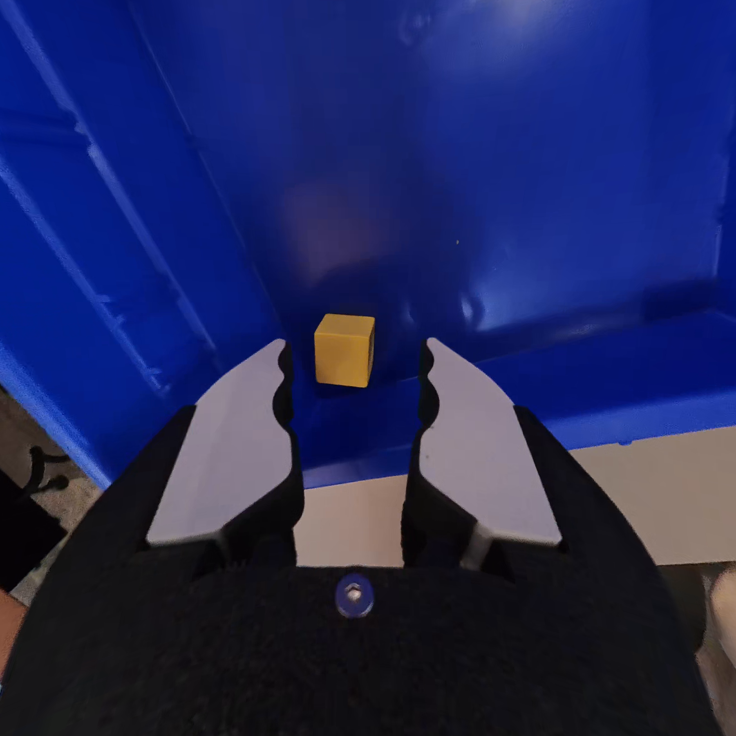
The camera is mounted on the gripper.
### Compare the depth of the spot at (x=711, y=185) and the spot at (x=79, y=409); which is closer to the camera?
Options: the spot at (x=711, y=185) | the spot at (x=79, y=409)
the spot at (x=79, y=409)

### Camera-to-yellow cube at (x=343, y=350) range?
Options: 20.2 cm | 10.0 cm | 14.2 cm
14.2 cm

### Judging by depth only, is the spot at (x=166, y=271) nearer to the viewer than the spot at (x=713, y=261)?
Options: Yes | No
Yes

